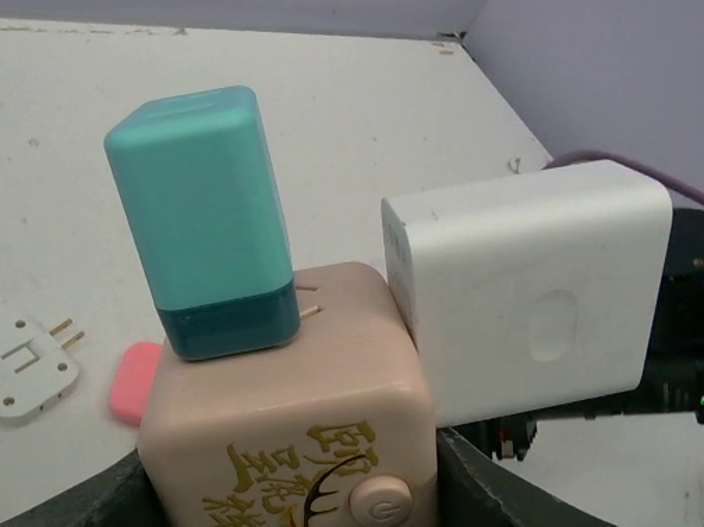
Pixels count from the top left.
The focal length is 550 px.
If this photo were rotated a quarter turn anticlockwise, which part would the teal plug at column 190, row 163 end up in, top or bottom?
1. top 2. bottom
2

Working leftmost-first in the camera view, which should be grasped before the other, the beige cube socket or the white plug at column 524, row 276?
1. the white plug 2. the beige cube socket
2

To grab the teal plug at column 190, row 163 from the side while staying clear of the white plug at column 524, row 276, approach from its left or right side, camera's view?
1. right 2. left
2

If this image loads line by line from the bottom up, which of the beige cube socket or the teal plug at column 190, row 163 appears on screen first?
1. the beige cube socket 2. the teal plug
1

